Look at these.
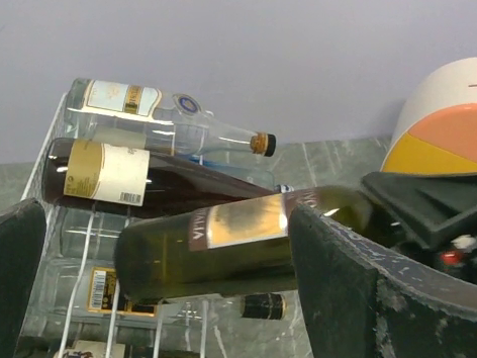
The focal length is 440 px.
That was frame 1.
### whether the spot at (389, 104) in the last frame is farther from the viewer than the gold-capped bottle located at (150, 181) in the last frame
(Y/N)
Y

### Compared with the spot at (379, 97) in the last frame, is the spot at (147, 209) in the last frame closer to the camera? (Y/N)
Y

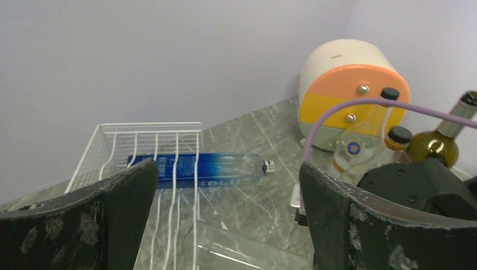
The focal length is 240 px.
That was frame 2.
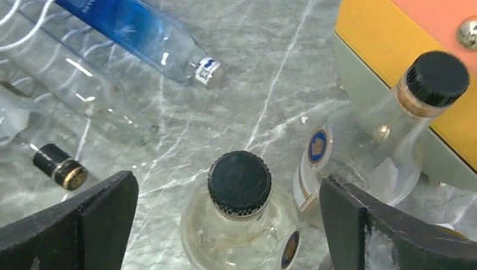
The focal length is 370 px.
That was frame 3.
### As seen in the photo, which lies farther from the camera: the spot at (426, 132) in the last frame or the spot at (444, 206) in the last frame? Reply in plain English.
From the camera's viewpoint, the farther of the spot at (426, 132) in the last frame and the spot at (444, 206) in the last frame is the spot at (444, 206) in the last frame.

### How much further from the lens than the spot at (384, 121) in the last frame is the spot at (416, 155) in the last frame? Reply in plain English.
Depth-wise, the spot at (416, 155) in the last frame exceeds the spot at (384, 121) in the last frame by 3.7 cm.

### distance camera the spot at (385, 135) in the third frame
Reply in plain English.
Along the camera's viewing axis, the spot at (385, 135) in the third frame is 24.1 cm out.

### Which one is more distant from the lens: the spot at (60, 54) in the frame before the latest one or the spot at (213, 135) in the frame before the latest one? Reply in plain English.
Checking the spot at (60, 54) in the frame before the latest one against the spot at (213, 135) in the frame before the latest one, the farther from the camera turns out to be the spot at (213, 135) in the frame before the latest one.

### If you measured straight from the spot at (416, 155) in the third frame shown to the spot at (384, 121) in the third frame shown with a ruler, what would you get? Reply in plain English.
The segment joining the spot at (416, 155) in the third frame shown and the spot at (384, 121) in the third frame shown has a length of 5.8 cm.

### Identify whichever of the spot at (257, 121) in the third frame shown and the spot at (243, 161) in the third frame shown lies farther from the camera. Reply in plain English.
Of the two, the spot at (257, 121) in the third frame shown and the spot at (243, 161) in the third frame shown, the farther is the spot at (257, 121) in the third frame shown.

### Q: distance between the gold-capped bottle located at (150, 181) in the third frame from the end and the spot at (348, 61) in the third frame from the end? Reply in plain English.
The vector from the gold-capped bottle located at (150, 181) in the third frame from the end to the spot at (348, 61) in the third frame from the end has a length of 44.2 cm.

